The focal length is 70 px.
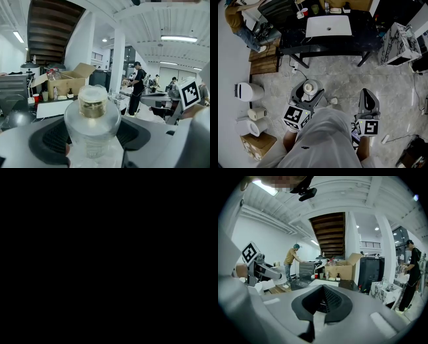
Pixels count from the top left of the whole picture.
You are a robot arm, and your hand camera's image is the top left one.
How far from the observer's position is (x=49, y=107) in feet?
1.661

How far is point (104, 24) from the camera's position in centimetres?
410.7

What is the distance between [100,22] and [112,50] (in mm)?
3924

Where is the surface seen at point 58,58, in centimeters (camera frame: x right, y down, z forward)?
(-180.9, -101.9, 212.7)

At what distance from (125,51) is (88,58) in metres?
6.286

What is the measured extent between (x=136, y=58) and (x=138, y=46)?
2.946 metres

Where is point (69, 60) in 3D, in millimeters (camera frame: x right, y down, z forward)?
(-1191, -819, 1945)

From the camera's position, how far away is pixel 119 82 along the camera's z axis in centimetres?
186.1

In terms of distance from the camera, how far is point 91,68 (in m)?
1.077

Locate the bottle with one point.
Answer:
[91, 122]

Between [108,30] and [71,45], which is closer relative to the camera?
[71,45]

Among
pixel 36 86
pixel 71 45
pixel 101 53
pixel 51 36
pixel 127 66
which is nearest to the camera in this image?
pixel 36 86

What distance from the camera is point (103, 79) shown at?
1.781 m

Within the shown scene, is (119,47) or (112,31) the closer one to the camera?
(119,47)

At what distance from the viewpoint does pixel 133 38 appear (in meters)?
2.422

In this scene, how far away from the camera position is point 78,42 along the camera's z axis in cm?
146.0

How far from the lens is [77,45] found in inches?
60.13

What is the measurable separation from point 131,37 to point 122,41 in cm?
108.8
